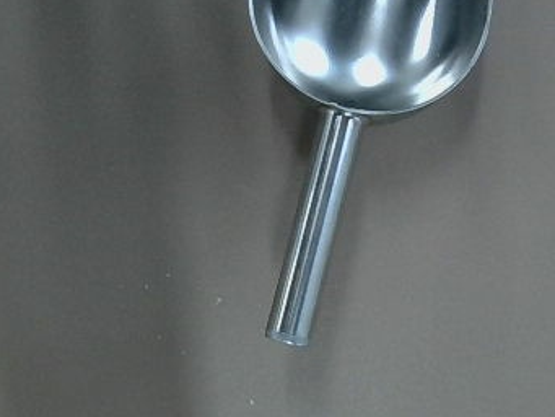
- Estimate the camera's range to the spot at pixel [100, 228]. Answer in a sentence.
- That's 351 millimeters.
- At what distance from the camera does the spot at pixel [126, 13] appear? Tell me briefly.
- 351 millimeters or so.
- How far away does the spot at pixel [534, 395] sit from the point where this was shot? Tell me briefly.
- 337 millimeters or so.
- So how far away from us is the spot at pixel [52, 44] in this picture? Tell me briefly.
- Somewhere near 353 millimeters.
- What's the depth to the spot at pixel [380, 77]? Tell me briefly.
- Somewhere near 315 millimeters.
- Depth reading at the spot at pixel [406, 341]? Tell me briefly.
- 341 millimeters from the camera.
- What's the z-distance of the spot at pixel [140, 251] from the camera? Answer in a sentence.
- I'd estimate 350 millimeters.
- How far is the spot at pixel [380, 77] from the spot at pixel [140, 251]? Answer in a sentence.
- It comes to 133 millimeters.
